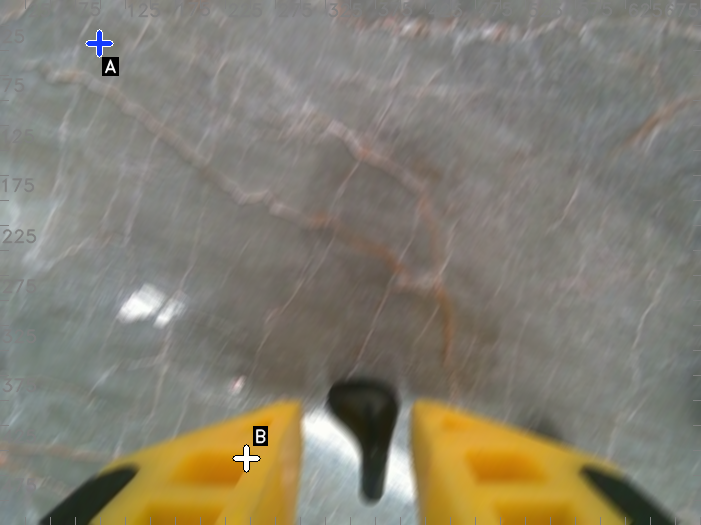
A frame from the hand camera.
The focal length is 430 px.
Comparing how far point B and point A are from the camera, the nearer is point B.
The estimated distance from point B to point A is 91 mm.
